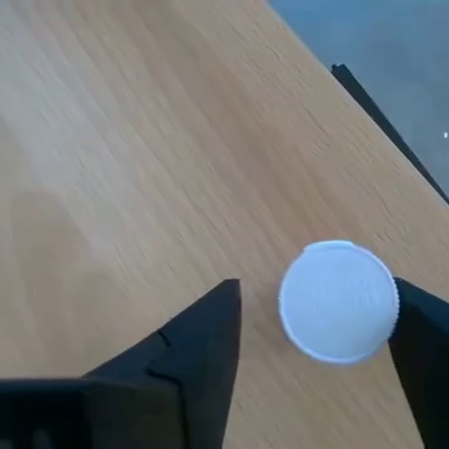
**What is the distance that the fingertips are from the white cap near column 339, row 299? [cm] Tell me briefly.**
Approximately 2.2 centimetres.

